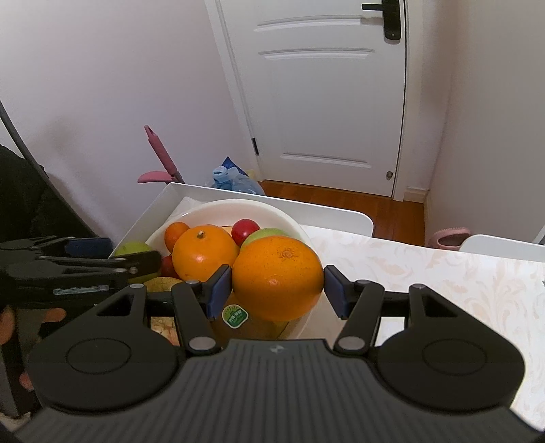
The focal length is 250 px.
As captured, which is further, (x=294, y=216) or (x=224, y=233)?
(x=294, y=216)

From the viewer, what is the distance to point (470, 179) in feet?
1.88

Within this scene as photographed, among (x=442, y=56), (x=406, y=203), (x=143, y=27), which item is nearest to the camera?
(x=143, y=27)

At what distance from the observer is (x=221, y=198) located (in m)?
0.31

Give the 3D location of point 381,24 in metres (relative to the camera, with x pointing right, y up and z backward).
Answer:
(0.389, 0.690, -0.684)

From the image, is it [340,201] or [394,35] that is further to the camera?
[340,201]

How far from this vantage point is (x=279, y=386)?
0.141ft

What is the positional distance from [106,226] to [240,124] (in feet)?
2.84

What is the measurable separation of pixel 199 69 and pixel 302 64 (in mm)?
440

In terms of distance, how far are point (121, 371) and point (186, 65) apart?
107.6 centimetres

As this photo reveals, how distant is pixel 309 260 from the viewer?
5.17 inches

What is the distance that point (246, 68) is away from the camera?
1.04 metres

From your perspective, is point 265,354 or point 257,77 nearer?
point 265,354

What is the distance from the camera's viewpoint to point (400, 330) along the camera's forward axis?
0.607 ft

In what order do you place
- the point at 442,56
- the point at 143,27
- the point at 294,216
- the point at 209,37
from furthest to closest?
the point at 209,37 > the point at 442,56 > the point at 143,27 > the point at 294,216

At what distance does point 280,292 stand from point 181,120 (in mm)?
969

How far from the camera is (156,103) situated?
0.78 metres

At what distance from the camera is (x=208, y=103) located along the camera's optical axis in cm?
103.7

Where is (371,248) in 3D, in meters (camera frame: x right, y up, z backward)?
(0.101, -0.039, -0.252)

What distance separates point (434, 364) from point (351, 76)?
1.07m

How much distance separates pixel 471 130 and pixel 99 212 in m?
1.16

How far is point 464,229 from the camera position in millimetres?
503

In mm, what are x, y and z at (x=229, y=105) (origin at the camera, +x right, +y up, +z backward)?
(-231, 529, -1182)
